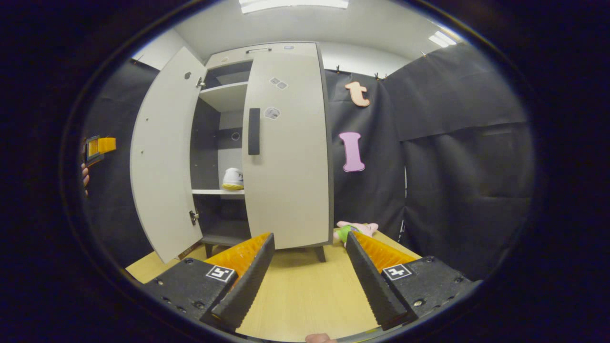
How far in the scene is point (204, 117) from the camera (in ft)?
1.75

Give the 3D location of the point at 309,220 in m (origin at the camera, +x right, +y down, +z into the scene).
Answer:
(0.011, 0.158, 0.452)

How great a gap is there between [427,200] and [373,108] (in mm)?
898

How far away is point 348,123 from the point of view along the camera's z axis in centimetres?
100.6

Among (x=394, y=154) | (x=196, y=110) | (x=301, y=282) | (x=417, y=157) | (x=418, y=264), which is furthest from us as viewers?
(x=394, y=154)

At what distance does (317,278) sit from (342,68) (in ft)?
5.43

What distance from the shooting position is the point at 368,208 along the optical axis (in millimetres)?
1026

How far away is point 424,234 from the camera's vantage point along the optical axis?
81.7 cm

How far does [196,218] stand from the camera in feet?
1.43

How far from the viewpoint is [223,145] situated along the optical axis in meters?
0.71

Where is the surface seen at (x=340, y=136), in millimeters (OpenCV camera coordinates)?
(232, -294, 982)

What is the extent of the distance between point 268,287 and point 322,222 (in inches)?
12.08

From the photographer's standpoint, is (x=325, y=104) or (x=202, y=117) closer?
(x=325, y=104)

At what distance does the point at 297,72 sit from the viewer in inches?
16.66

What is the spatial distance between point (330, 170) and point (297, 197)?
0.14 metres

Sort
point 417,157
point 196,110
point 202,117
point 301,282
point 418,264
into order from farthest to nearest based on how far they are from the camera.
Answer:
point 417,157 > point 202,117 > point 196,110 > point 301,282 > point 418,264

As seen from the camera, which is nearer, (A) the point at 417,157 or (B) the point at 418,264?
(B) the point at 418,264

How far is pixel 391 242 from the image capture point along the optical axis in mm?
577

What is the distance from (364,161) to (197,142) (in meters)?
1.00

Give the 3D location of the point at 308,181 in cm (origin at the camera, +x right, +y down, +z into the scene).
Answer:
(0.6, 2.1, 44.8)

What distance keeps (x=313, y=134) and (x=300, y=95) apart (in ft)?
0.52

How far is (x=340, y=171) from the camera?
3.259 ft

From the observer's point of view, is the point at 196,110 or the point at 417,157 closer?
the point at 196,110
